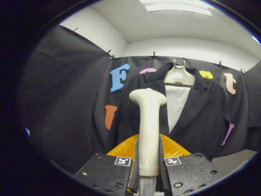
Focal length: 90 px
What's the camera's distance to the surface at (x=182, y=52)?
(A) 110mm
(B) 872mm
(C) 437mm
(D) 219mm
(B) 872mm
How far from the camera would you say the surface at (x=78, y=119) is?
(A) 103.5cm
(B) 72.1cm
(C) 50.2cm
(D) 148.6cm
(B) 72.1cm
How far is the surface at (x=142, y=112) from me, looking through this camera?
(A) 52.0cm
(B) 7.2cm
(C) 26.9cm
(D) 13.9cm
(D) 13.9cm
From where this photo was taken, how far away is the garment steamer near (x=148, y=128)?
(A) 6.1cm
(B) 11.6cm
(B) 11.6cm
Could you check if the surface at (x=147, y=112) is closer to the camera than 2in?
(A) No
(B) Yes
(A) No
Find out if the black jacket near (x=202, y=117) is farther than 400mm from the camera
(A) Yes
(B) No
(B) No
